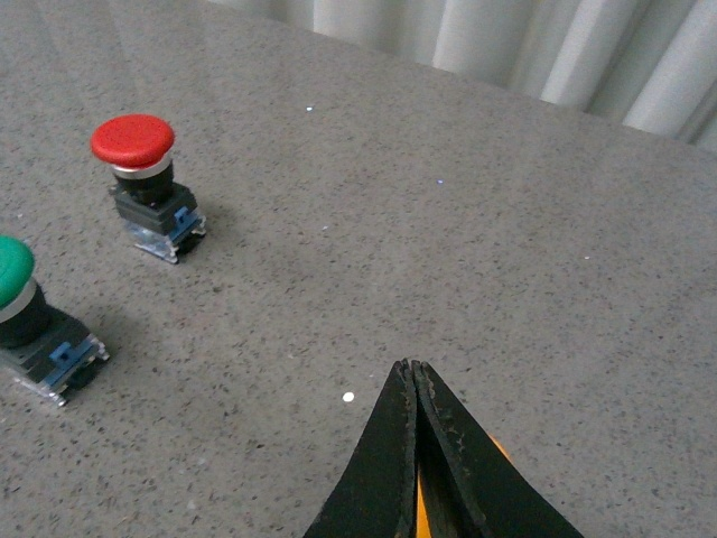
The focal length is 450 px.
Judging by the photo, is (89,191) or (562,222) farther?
(562,222)

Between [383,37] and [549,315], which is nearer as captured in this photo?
[549,315]

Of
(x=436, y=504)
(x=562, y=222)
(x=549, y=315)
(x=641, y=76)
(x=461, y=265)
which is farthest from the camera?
(x=641, y=76)

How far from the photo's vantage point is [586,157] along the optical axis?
376 millimetres

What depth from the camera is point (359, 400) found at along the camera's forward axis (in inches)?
8.67

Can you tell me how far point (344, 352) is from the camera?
0.775 ft

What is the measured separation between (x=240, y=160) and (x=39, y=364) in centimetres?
19.8

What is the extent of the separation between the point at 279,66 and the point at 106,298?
28.9 centimetres

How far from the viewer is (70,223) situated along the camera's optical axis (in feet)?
0.906

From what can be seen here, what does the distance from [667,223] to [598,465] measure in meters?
0.209

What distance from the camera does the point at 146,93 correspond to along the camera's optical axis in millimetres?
377

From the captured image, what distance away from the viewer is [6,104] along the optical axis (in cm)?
34.9

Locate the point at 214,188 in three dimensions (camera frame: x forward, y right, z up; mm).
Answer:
(310, -100, 59)

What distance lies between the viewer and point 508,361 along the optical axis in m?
0.241

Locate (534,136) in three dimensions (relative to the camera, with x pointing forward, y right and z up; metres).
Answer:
(0.389, 0.154, 0.121)

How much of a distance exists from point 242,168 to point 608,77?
0.366m

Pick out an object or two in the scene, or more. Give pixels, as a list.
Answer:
- yellow cap (419, 518)

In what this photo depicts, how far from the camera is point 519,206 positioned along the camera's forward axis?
1.068ft
